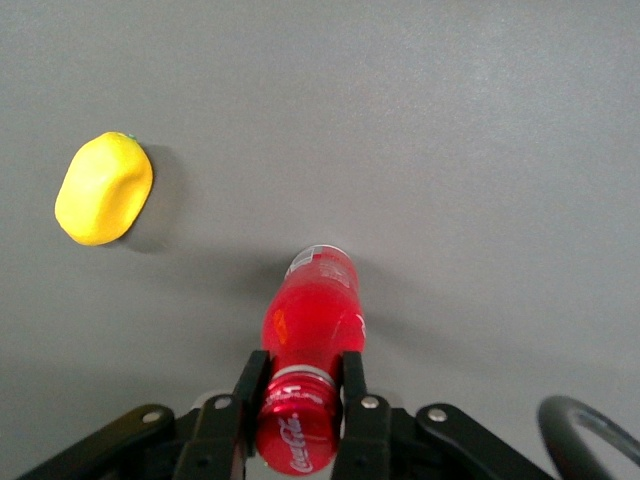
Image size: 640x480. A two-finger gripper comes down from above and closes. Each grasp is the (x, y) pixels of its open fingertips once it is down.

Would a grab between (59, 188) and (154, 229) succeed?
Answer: Yes

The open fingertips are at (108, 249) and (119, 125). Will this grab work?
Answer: Yes

